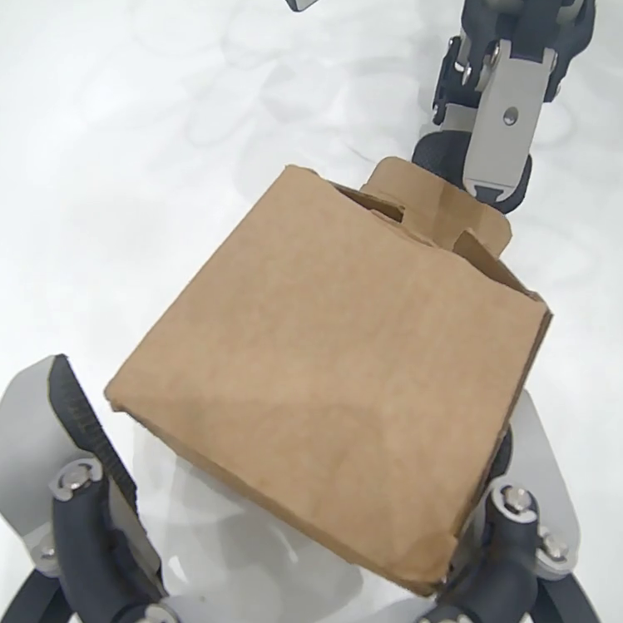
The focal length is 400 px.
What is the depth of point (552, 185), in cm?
23.4
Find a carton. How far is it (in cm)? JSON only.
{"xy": [332, 393], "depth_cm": 8.7}
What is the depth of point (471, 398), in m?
0.093
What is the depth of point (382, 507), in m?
0.083
